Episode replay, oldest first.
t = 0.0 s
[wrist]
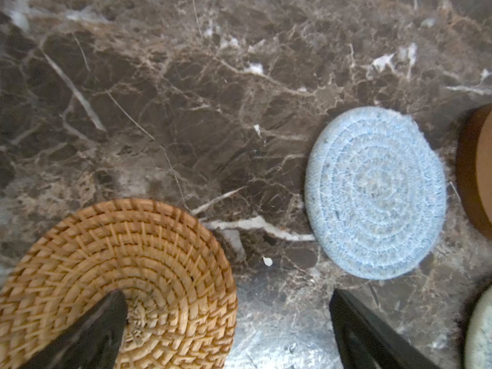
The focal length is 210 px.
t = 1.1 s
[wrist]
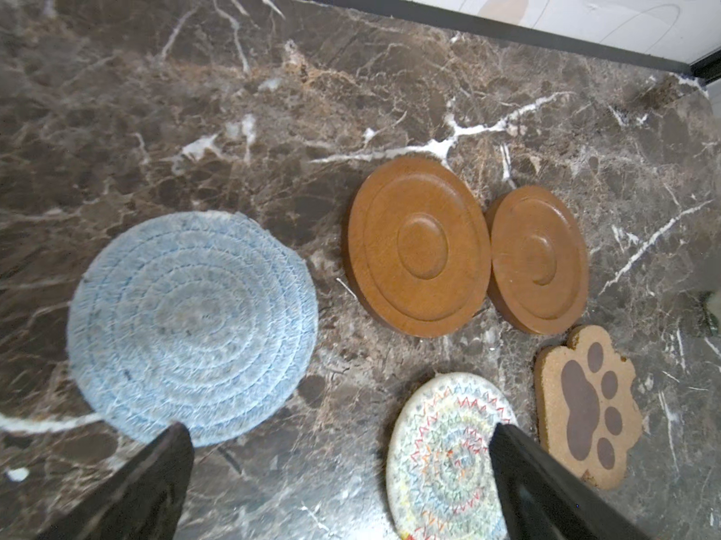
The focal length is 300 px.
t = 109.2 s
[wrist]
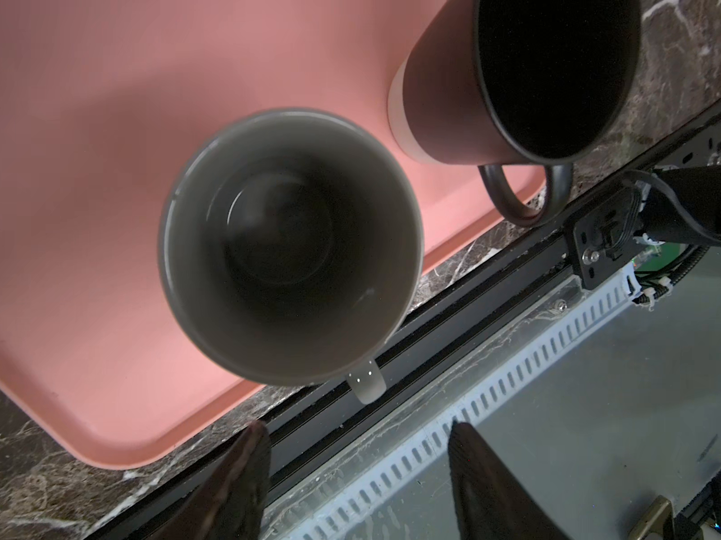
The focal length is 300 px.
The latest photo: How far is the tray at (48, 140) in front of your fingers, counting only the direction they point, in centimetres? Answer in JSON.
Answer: {"estimate_cm": 10.7}
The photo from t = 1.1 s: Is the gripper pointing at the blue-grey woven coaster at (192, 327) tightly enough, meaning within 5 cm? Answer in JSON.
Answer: {"estimate": false}
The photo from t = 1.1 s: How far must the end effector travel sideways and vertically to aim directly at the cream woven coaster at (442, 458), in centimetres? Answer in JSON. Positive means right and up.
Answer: {"right_cm": 6.2, "up_cm": -8.9}
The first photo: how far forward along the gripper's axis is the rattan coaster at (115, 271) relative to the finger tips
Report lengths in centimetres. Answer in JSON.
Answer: {"estimate_cm": 0.9}
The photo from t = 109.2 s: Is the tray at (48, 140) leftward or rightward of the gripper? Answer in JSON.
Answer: {"estimate": "left"}
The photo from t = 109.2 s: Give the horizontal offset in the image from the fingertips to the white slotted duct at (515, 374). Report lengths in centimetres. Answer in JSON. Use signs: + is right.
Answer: {"right_cm": 15.1}
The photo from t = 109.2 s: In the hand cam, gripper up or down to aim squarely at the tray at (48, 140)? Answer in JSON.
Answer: {"estimate": "up"}
